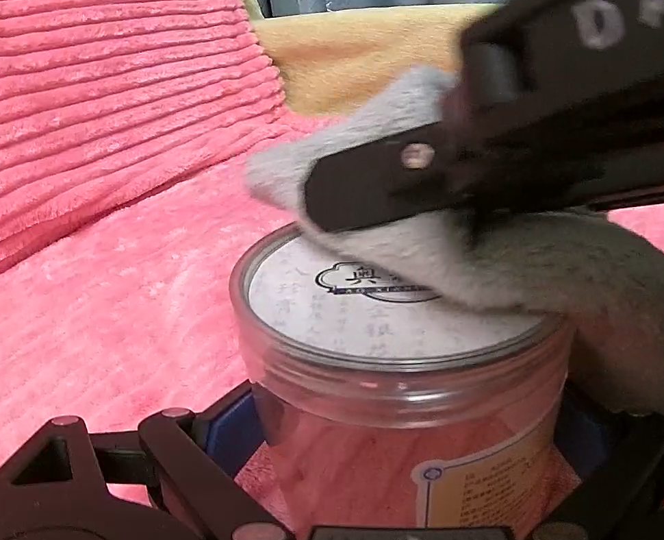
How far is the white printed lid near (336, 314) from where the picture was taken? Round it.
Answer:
About 4 in.
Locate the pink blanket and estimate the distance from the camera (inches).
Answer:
(69, 341), 10 in
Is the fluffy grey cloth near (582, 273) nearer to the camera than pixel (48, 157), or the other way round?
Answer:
The fluffy grey cloth near (582, 273), by the look of it.
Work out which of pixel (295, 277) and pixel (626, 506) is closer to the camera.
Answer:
pixel (626, 506)
